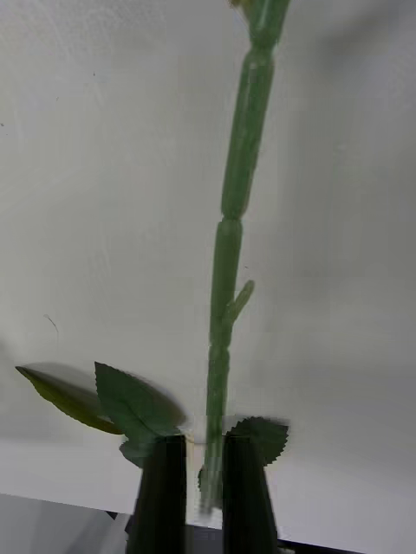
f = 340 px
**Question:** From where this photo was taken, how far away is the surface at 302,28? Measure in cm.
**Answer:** ~7.4 cm

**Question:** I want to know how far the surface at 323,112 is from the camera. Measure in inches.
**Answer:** ~3.2 in

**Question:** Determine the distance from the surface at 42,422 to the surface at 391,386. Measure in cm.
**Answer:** ~22.5 cm

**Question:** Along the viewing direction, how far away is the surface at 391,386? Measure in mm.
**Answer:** ~127 mm

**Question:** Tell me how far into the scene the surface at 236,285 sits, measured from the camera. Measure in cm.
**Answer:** ~12.1 cm

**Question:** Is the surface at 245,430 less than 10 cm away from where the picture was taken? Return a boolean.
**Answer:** false

